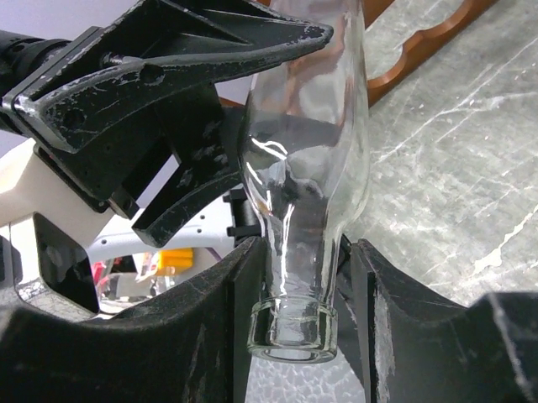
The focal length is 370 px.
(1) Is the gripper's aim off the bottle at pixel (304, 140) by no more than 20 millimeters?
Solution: No
